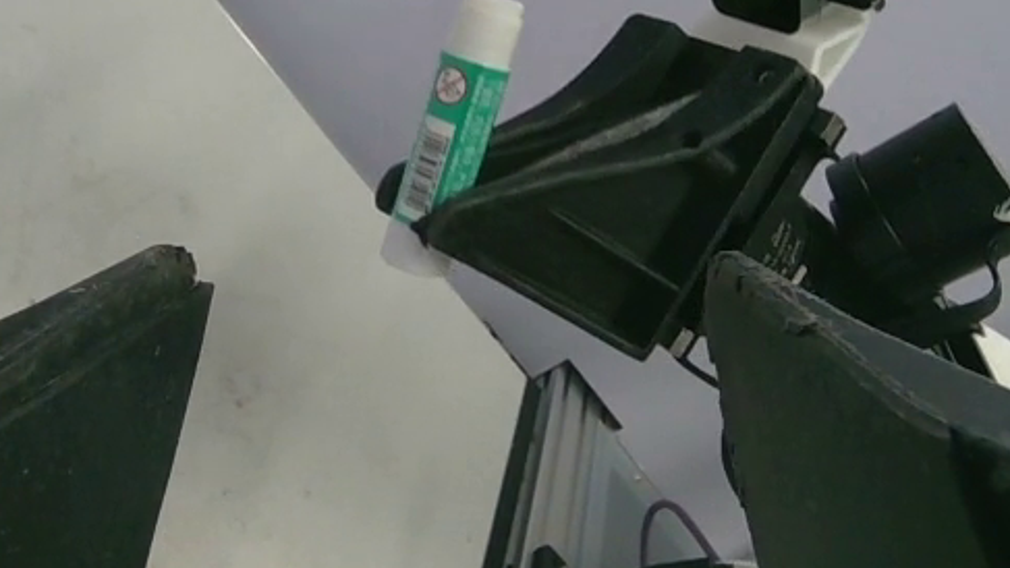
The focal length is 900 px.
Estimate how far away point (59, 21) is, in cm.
55.0
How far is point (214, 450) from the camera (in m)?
0.487
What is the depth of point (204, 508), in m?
0.463
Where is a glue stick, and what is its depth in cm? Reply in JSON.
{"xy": [467, 92], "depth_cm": 23.0}
